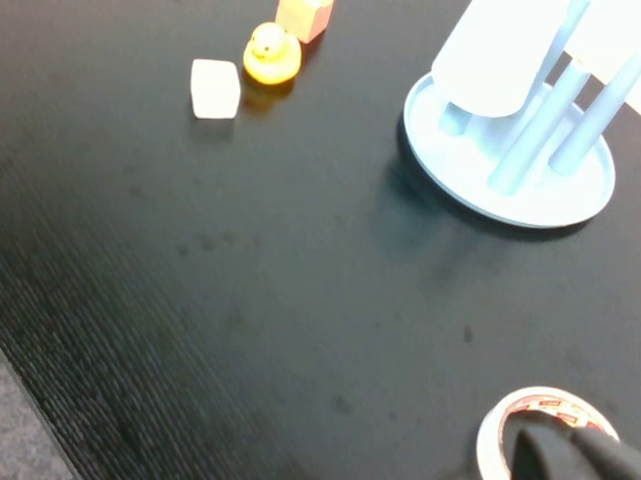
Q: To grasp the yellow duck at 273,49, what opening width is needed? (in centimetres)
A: About 5.0 centimetres
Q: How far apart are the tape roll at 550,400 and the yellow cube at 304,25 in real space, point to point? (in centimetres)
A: About 39.3 centimetres
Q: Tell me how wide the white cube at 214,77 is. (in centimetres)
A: About 3.9 centimetres
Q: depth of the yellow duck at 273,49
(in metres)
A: About 0.595 metres
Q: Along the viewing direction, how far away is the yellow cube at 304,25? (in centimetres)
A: About 64.2 centimetres
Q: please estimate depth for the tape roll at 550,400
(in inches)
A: About 18.4 inches
